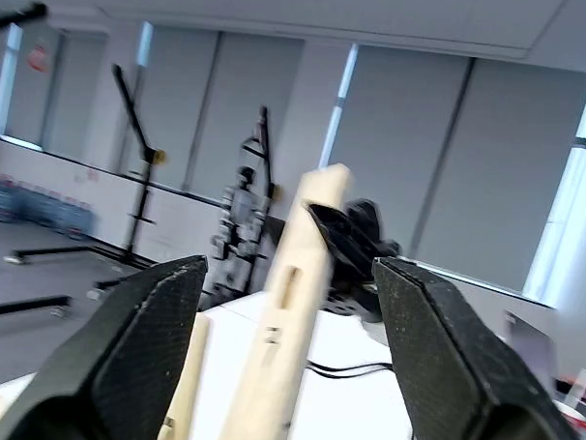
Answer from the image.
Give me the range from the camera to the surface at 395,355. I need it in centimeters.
7.8
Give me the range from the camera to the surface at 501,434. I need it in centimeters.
5.1
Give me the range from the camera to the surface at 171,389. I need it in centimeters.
7.5
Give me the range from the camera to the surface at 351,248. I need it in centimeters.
22.1
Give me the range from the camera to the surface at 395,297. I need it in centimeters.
8.0
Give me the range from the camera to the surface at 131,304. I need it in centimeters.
6.3
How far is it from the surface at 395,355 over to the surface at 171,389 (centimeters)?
6.1
